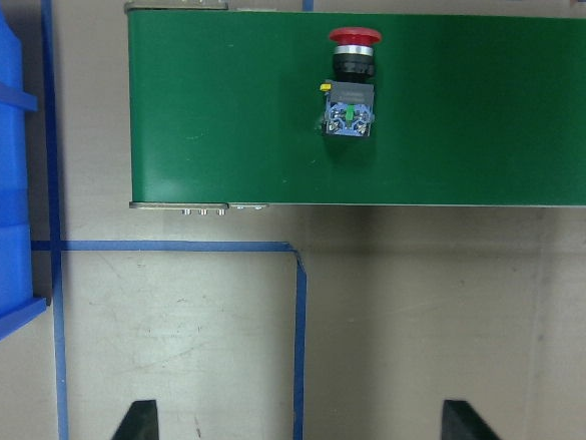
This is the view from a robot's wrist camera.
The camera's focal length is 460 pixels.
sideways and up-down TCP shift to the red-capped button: Right 4.8 cm and up 19.4 cm
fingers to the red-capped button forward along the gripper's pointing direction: 22.3 cm
